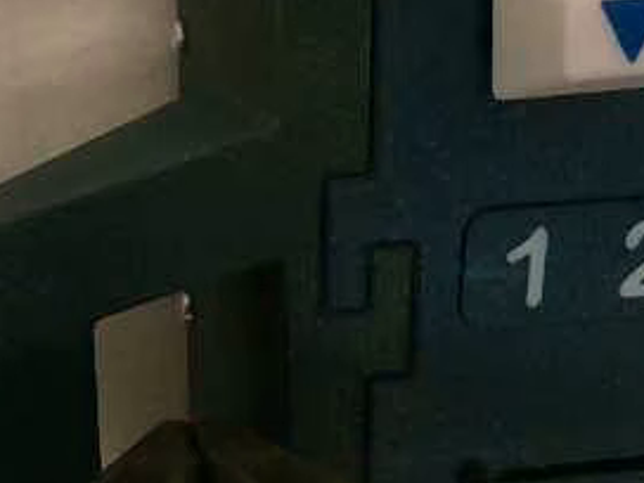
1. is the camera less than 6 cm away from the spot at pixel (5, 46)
no
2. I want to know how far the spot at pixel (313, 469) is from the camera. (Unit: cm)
11.7 cm
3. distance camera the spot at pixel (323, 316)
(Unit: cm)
12.2 cm
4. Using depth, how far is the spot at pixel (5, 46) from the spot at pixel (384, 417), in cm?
8.4 cm
